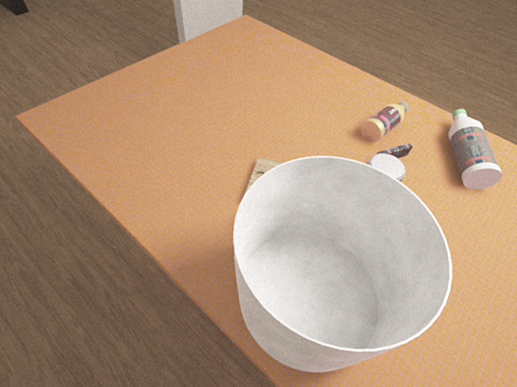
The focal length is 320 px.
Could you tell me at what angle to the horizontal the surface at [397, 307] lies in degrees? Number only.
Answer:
87
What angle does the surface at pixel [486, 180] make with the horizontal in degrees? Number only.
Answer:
90
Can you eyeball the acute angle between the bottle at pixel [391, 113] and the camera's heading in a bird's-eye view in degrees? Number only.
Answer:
43
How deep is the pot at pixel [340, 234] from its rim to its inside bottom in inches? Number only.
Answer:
7.9
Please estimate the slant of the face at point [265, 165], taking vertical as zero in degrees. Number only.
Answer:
90
